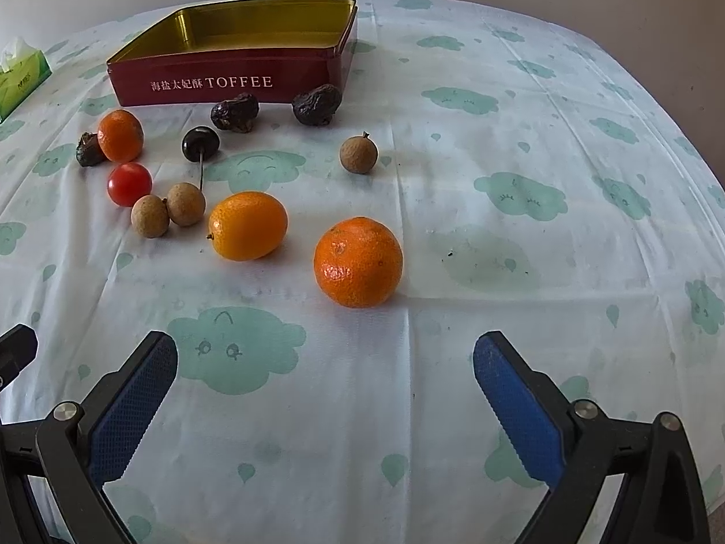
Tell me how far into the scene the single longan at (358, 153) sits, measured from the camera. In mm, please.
215 mm
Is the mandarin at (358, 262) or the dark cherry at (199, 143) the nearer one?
the mandarin
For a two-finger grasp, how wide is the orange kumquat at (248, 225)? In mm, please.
42 mm
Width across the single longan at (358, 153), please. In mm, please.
25 mm
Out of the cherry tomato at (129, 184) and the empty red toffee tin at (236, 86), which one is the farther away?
the empty red toffee tin
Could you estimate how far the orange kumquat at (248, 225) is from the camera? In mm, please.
169 mm
